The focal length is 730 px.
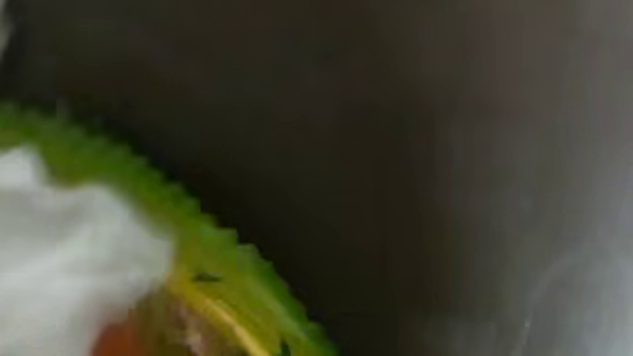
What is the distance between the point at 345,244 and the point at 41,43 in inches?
1.96

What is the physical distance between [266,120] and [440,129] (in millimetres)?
22

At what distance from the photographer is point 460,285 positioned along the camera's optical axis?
98 millimetres

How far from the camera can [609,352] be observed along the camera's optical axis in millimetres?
98

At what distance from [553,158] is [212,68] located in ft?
0.15

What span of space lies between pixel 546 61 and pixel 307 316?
0.04 meters

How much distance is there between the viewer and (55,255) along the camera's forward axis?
9.0 cm

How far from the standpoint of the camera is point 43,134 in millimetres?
96

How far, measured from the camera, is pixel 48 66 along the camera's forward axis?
9.8 cm

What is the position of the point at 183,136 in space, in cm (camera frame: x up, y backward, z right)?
(0.6, -9.8, -1.8)

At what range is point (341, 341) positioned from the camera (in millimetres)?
101

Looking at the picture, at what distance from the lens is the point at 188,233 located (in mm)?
94

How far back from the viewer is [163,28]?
0.10m

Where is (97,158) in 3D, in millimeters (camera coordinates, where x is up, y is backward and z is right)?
(3, -96, -29)

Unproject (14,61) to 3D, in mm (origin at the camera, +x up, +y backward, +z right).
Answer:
(16, -99, -42)

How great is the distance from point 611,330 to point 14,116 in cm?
8.4

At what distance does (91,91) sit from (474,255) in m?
0.06

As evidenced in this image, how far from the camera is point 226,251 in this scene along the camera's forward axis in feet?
0.31
